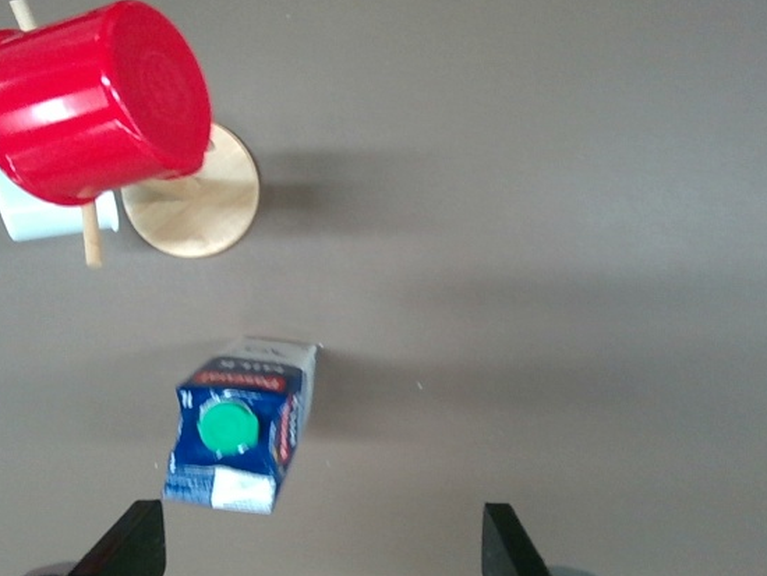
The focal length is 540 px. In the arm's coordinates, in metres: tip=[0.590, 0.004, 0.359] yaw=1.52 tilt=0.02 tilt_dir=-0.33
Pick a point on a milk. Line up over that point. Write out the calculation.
Milk: at (241, 426)
Where the gripper would land: (349, 353)
Offset right in the picture ≈ -0.061 m
Offset up in the picture ≈ -0.012 m
Picture right, in the arm's axes = (cos(yaw), sin(yaw)) = (cos(1.52), sin(1.52)) = (0.051, 0.999)
Picture up, in the arm's axes = (-sin(yaw), cos(yaw)) = (-0.999, 0.051)
Move = offset right × picture right + offset up × picture up = -0.061 × (0.051, 0.999) + (-0.012) × (-0.999, 0.051) = (0.009, -0.062) m
Goal = tip + move = (0.590, 0.004) + (0.009, -0.062) = (0.599, -0.058) m
Distance to move = √(0.009² + (-0.062)²) = 0.063 m
Already lined up (within 0.02 m)? 0.063 ≥ 0.02, so no
